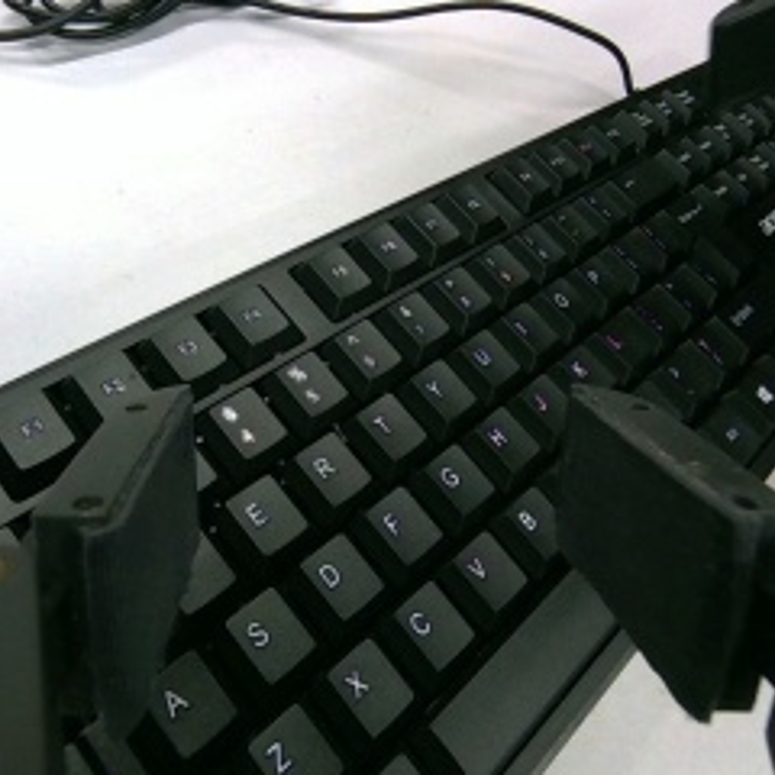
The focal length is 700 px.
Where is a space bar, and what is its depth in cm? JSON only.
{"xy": [495, 712], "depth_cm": 13.8}
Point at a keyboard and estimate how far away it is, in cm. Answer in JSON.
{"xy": [634, 259], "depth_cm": 22.3}
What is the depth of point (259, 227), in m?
0.22
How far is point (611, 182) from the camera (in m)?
0.24
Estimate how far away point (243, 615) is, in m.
0.13
